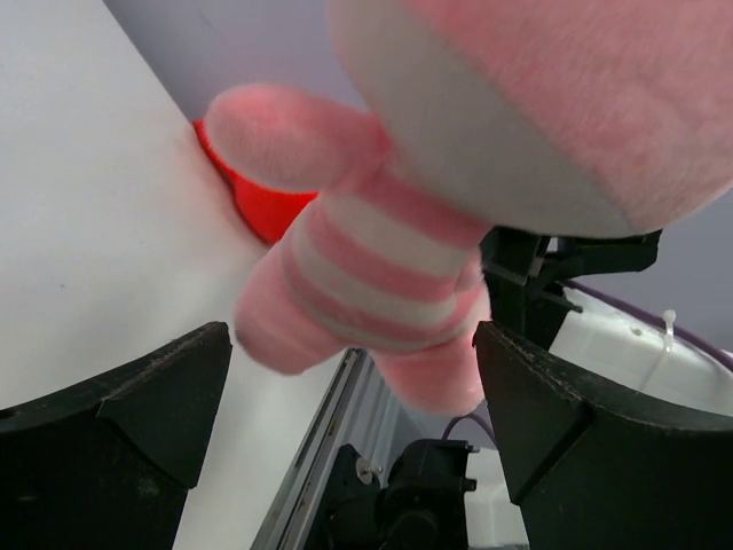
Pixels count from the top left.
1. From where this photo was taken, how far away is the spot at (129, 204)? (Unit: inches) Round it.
16
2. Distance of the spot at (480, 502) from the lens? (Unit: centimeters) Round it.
34
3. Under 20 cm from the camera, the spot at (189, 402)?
yes
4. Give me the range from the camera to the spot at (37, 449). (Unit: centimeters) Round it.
6
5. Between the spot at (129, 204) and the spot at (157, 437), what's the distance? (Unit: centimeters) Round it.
36
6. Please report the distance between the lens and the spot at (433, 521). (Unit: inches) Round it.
14
